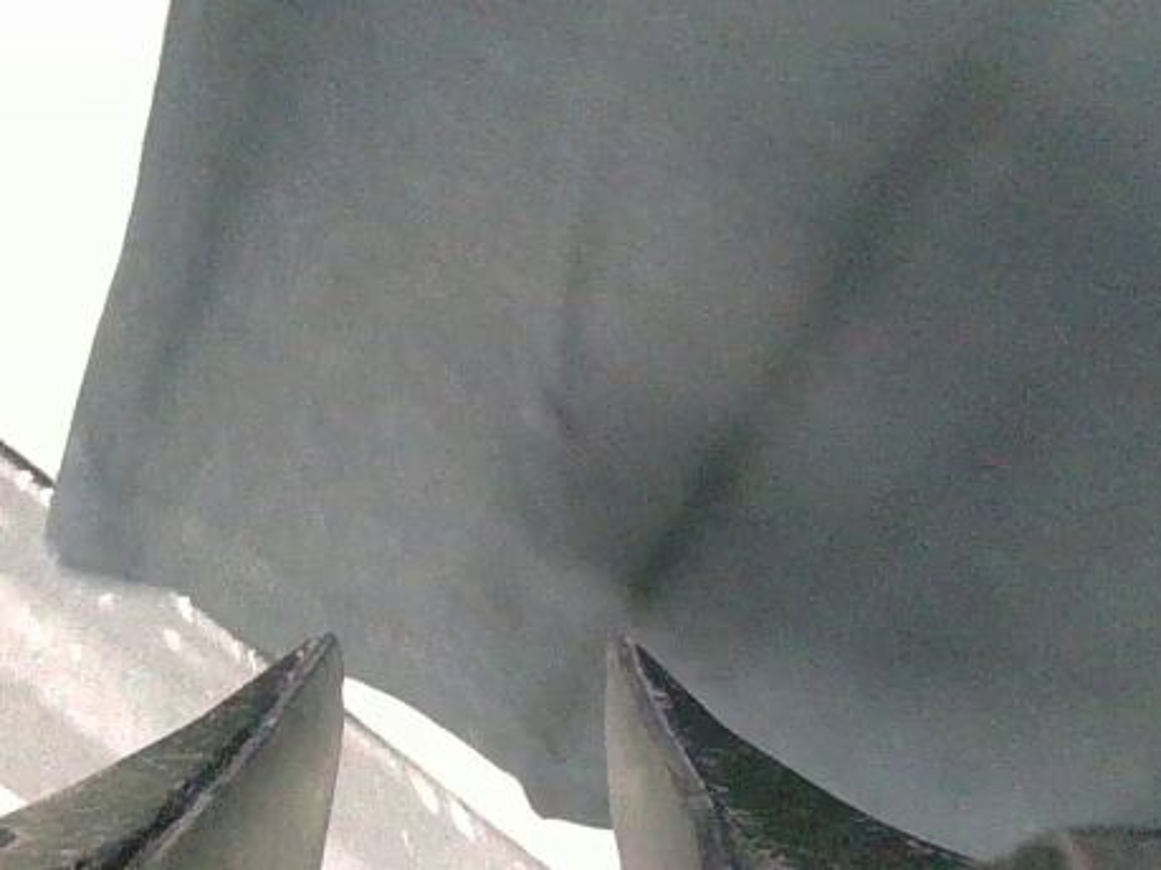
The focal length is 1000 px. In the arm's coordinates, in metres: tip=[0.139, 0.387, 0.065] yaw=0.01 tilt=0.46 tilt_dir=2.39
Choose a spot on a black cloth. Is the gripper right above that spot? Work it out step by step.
Black cloth: pixel (792, 312)
Where the gripper would land: (561, 517)
Gap right in the picture: about 0.035 m
Gap up in the picture: about 0.045 m
Picture right, in the arm's axes = (cos(yaw), sin(yaw)) = (cos(0.01), sin(0.01)) = (1.000, 0.010)
Picture up, in the arm's axes = (-sin(yaw), cos(yaw)) = (-0.010, 1.000)
Move = gap right * picture right + gap up * picture up = 0.035 * (1.000, 0.010) + 0.045 * (-0.010, 1.000) = (0.035, 0.045) m
Goal = tip + move = (0.139, 0.387) + (0.035, 0.045) = (0.174, 0.432) m
Distance to move = sqrt(0.035^2 + 0.045^2) = 0.057 m
Lined up (within 0.02 m)? 0.057 >= 0.02, so no
